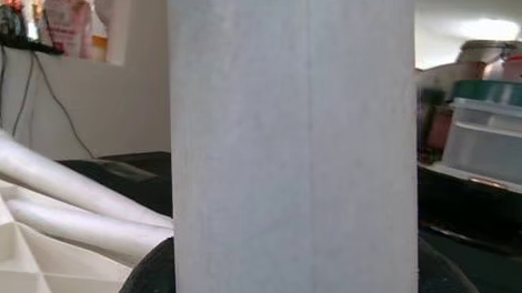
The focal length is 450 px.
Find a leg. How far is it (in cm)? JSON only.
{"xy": [291, 203], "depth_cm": 5.9}
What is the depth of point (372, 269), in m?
0.061
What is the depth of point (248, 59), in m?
0.060
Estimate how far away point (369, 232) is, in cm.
6.1
